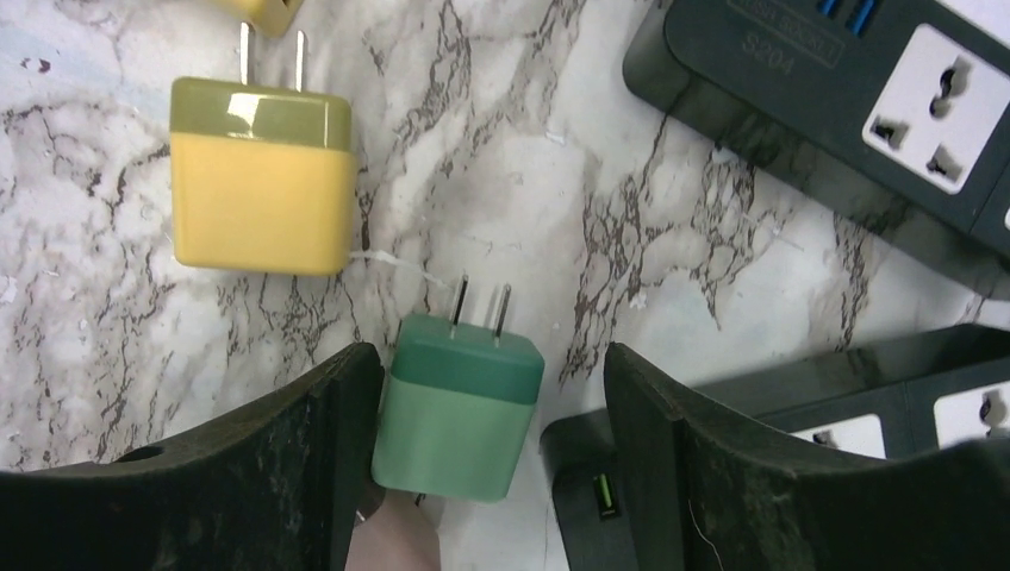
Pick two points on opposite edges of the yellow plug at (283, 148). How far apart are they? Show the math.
Real span ≈ 4.0 cm
Opposite edges: (170, 148), (349, 148)
Span in pixels = 349 − 170 = 179 px
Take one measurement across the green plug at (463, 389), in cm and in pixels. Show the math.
Real span ≈ 4.0 cm
Opposite edges: (391, 373), (534, 406)
Span in pixels = √((534 − 391)² + (406 − 373)²) = 147 px
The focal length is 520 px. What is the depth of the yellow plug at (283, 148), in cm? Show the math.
Distance = focal length × real span ÷ span in pixels = 520 × 4.0 ÷ 179 = 11.6 cm
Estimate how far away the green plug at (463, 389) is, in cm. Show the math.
Distance = focal length × real span ÷ span in pixels = 520 × 4.0 ÷ 147 = 14.1 cm
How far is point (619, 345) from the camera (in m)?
0.138
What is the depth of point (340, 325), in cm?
15.8
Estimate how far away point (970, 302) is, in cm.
19.3
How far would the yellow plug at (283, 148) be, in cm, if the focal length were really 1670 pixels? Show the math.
Distance = focal length × real span ÷ span in pixels = 1670 × 4.0 ÷ 179 = 37.3 cm
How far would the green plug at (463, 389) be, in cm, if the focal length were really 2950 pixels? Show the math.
Distance = focal length × real span ÷ span in pixels = 2950 × 4.0 ÷ 147 = 80.3 cm
